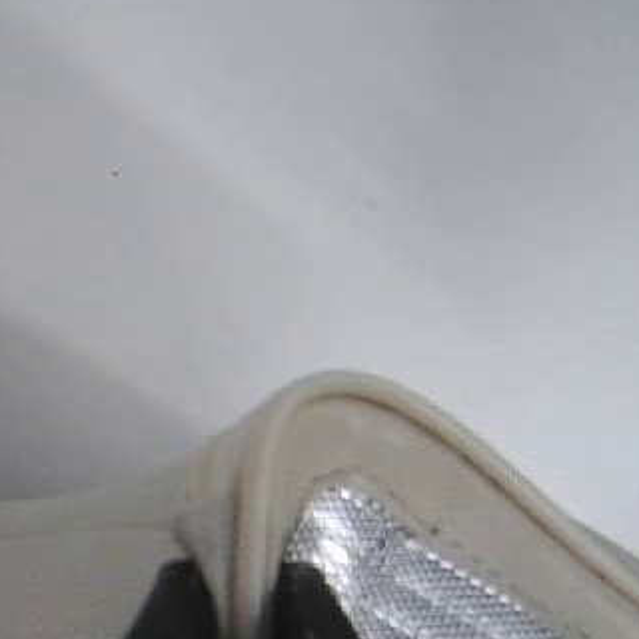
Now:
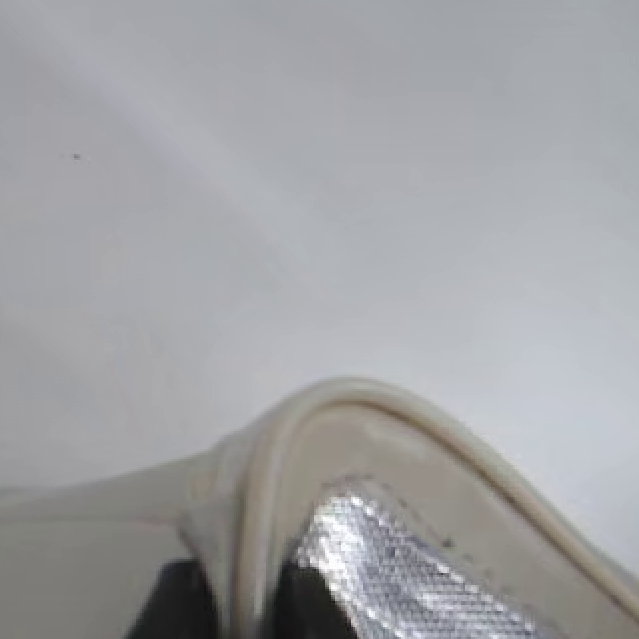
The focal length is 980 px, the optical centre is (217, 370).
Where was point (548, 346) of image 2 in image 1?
[578, 364]
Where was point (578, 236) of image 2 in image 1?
[607, 255]
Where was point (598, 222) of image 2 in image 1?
[627, 241]
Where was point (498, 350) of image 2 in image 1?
[528, 368]
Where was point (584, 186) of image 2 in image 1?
[613, 205]
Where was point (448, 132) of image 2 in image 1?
[477, 152]
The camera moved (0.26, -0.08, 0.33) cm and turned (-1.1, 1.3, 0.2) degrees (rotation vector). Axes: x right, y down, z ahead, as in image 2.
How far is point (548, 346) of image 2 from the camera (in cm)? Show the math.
Match in image 1: (578, 364)
Lens distortion: small
With the camera's turn undone = (578, 364) rotated by (1.1, -1.3, -0.2) degrees = (553, 344)
Parallax in x = 553 − 548 = 5 px, too small to triangulate
Depth ≈ 36.9 cm
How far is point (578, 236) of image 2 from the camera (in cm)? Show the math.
Match in image 1: (607, 255)
Lens distortion: small
With the camera's turn undone = (607, 255) rotated by (1.1, -1.3, -0.2) degrees = (582, 236)
Parallax in x = 582 − 578 = 4 px, too small to triangulate
Depth ≈ 39.5 cm
